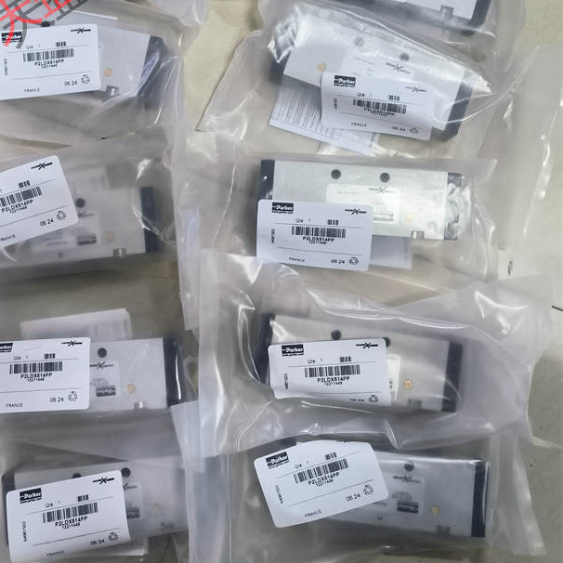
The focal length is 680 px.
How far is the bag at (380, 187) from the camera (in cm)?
51.1
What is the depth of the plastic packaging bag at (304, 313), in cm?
50.1
